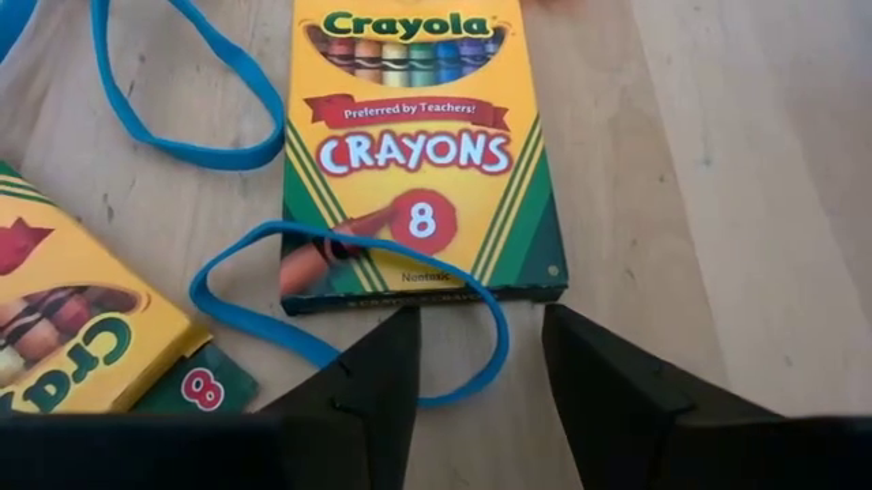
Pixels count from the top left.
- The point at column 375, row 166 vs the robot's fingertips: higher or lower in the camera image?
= higher
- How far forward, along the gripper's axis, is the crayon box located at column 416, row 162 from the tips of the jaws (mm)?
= 20
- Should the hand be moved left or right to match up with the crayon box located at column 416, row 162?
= left
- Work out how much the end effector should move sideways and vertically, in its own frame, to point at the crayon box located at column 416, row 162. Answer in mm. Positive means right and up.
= (-16, 36)
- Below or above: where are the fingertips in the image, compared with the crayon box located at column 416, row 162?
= below
